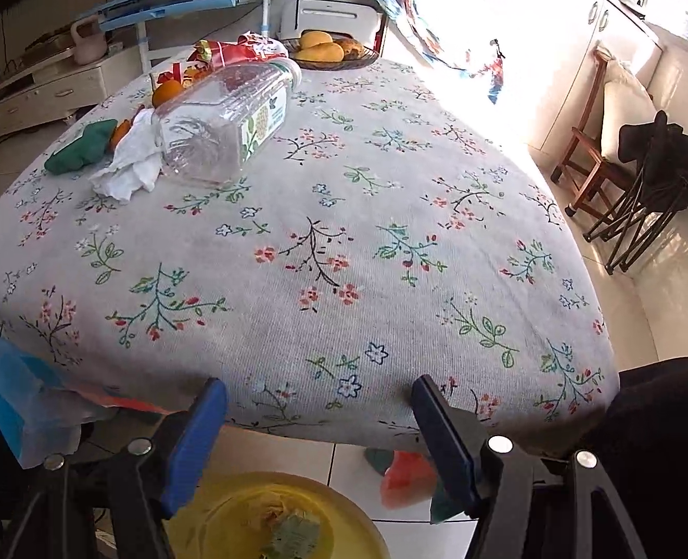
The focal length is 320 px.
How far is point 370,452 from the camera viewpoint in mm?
454

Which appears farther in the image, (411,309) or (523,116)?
(523,116)

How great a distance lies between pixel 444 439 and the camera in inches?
3.24

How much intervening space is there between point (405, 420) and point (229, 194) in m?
0.150

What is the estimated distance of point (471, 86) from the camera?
0.959 m

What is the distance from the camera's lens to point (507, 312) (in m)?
0.146

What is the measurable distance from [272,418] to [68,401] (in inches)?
13.81

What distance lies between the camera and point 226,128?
14.8 centimetres

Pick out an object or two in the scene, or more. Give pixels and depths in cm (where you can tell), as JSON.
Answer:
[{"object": "fruit bowl", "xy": [330, 51], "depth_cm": 32.5}, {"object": "crumpled white tissue", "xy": [129, 166], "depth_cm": 15.2}, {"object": "clear plastic bottle", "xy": [226, 124]}, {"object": "red snack wrapper", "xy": [236, 51], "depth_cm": 21.6}, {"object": "green drink carton", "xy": [288, 545], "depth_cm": 31.1}]

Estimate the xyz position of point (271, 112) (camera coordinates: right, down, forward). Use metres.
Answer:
(-0.046, -0.113, 0.191)

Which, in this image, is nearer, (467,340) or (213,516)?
(467,340)

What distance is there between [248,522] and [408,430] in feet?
1.181

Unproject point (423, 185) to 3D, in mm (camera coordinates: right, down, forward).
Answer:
(54, -63, 203)

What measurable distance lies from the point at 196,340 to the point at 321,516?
0.357 meters

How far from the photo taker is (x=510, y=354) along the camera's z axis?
130 mm

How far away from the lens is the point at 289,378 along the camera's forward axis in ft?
0.376

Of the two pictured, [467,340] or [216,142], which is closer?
[467,340]

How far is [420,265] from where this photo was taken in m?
0.158
